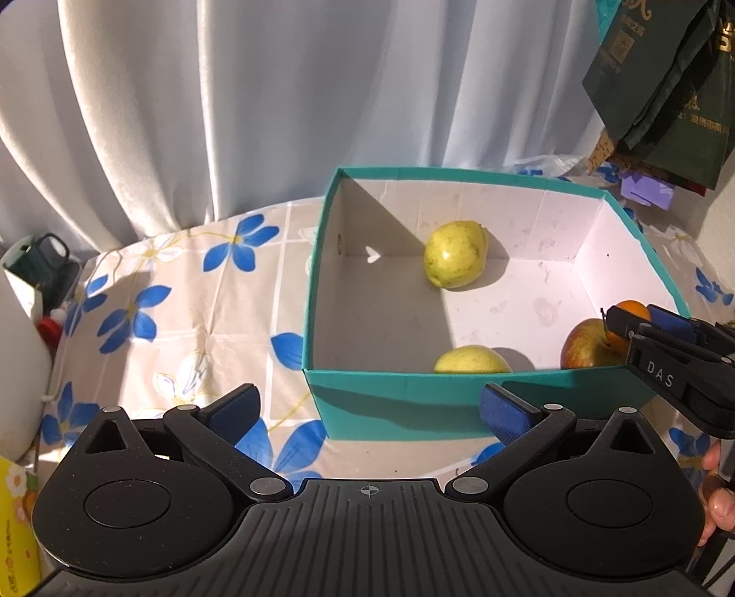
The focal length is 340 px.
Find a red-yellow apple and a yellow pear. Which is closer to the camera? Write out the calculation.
Red-yellow apple: pixel (585, 346), depth ~ 23.2 cm
Yellow pear: pixel (454, 260), depth ~ 30.2 cm
Comparison: 23.2 < 30.2
Answer: red-yellow apple
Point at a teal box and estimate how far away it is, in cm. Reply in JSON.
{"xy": [404, 407], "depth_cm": 18.8}
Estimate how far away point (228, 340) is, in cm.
30.3
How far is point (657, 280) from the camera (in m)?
0.220
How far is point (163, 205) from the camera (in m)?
0.369
